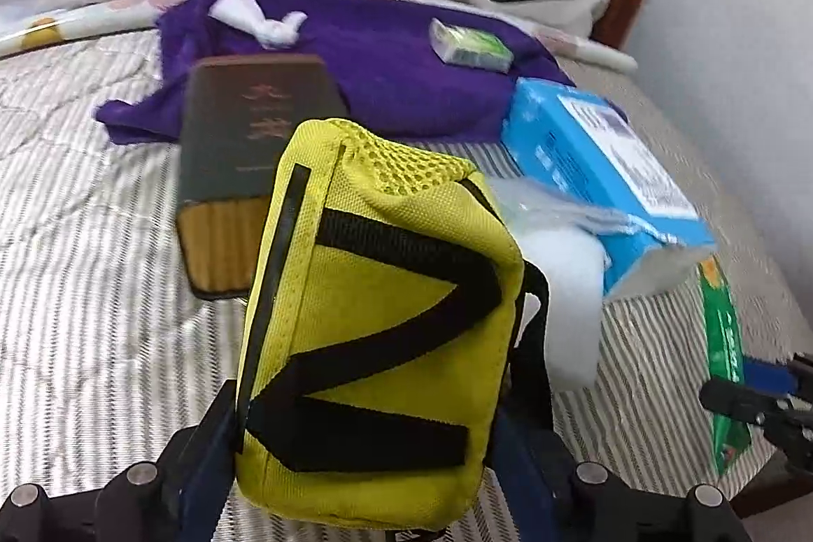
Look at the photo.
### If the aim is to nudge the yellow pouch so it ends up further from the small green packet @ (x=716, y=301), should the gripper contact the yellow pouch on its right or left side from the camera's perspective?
Right.

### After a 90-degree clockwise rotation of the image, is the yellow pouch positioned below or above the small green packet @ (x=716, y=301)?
Above.

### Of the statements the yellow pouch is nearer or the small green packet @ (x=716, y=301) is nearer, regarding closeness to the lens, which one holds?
The yellow pouch is nearer.

